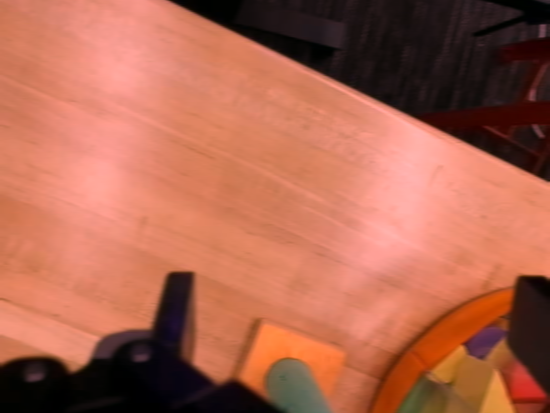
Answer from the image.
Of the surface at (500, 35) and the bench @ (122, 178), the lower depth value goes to the bench @ (122, 178).
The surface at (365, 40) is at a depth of 144.0 centimetres.
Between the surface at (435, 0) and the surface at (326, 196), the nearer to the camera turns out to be the surface at (326, 196).
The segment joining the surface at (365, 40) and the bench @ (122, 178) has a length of 111.8 centimetres.
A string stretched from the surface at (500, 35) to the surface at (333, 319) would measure 124.7 centimetres.
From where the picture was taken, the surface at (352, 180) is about 47.2 centimetres away.
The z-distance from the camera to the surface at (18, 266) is 44.1 centimetres.
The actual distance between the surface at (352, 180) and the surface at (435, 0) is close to 114.4 centimetres.
